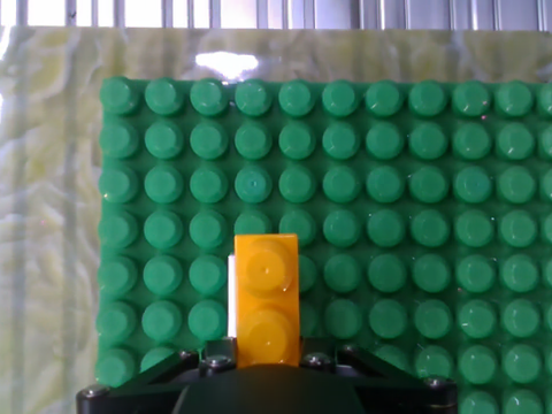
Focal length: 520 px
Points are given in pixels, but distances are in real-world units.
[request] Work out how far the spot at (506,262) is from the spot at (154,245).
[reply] 25.1 cm
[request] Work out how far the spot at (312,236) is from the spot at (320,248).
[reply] 1.2 cm
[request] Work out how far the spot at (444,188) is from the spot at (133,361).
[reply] 25.0 cm
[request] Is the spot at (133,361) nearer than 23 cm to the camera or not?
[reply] Nope
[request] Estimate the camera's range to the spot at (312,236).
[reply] 36.6 cm
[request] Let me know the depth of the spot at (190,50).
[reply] 43.4 cm
